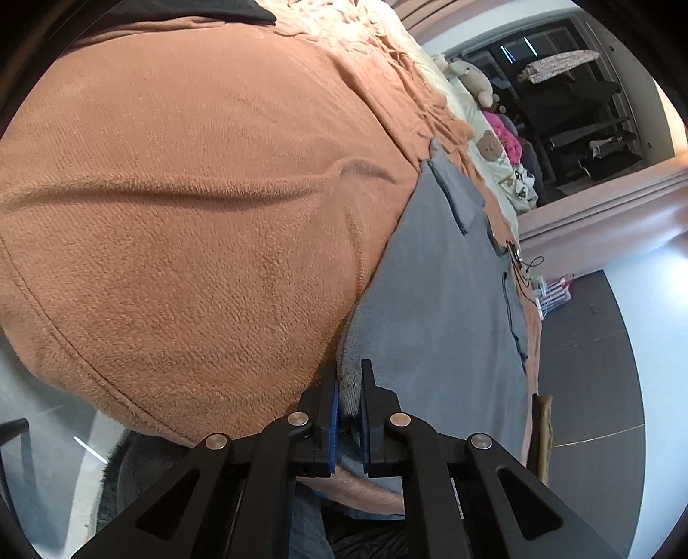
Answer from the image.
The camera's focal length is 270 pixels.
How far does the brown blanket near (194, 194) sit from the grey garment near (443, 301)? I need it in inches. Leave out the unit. 9.0
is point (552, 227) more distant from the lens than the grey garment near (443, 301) yes
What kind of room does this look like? A bedroom
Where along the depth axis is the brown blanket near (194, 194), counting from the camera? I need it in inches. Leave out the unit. 3.5
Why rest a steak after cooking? Resting lets the juices settle so that less runs out when the steak is cut.
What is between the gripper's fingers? The gripper has the edge of a grey piece of fabric between its fingers.
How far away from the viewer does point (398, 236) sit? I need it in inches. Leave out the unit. 8.3
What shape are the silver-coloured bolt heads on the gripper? Round
